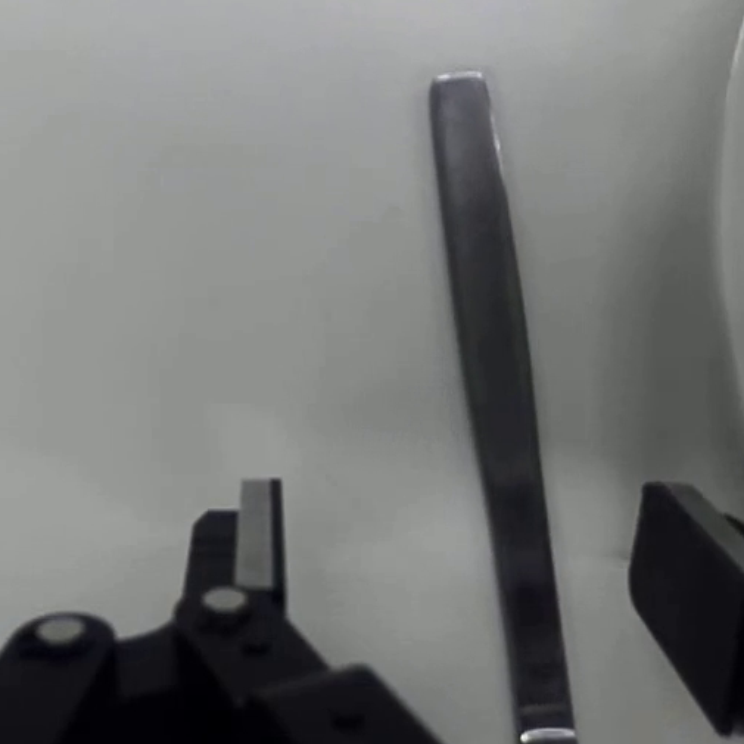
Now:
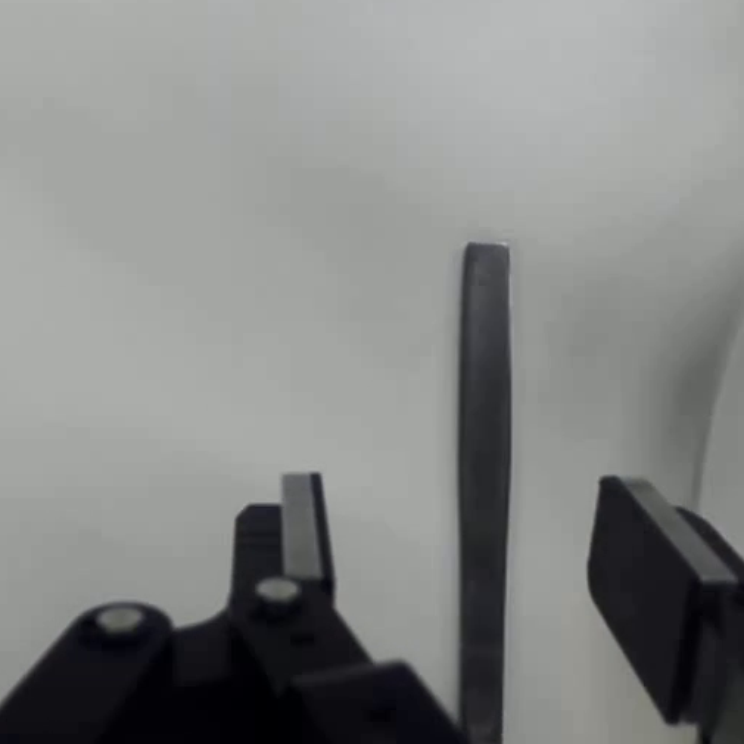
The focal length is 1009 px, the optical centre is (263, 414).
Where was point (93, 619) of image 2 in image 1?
on the gripper
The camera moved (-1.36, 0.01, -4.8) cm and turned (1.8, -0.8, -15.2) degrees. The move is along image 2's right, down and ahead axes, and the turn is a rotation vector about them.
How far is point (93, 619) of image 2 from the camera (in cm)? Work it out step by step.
Match in image 1: it moves with the camera, so can't triangulate
Depth ≈ 12.0 cm
